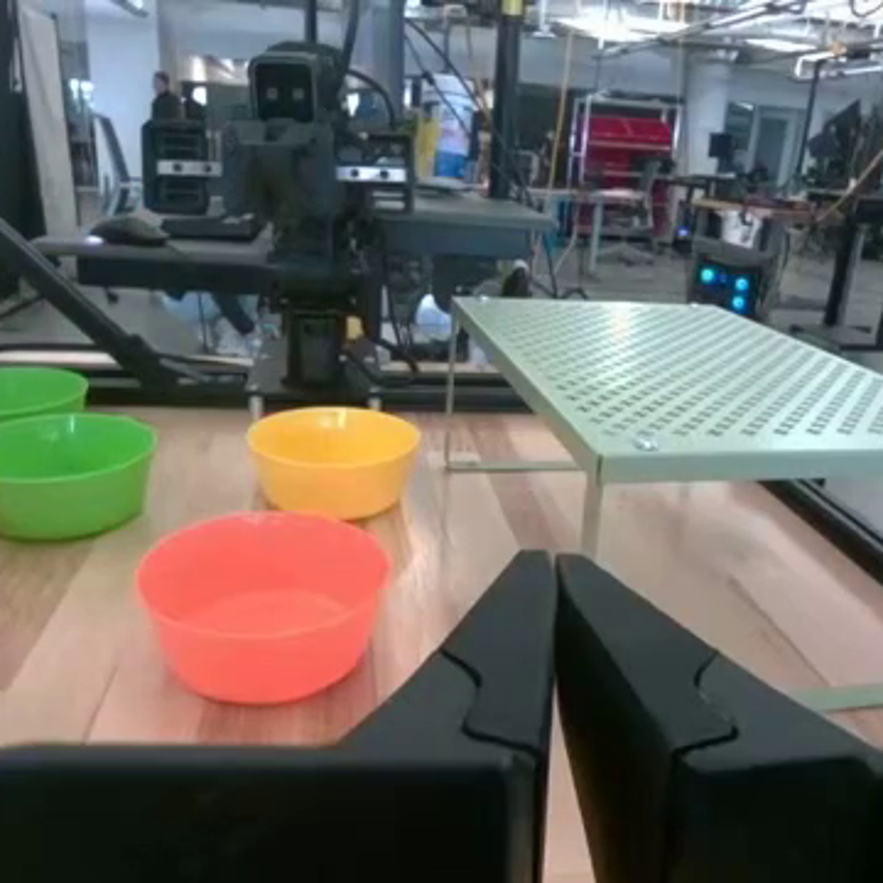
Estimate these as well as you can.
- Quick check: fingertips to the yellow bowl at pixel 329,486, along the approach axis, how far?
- 37.8 cm.
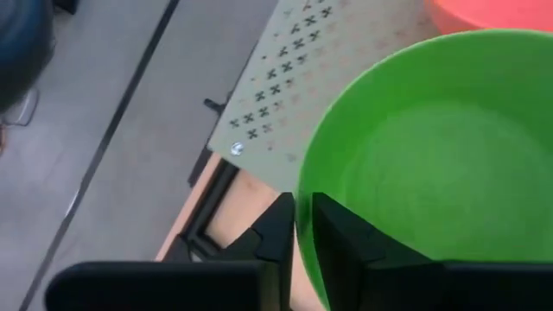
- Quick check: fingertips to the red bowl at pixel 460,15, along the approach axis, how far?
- 3.5 cm.
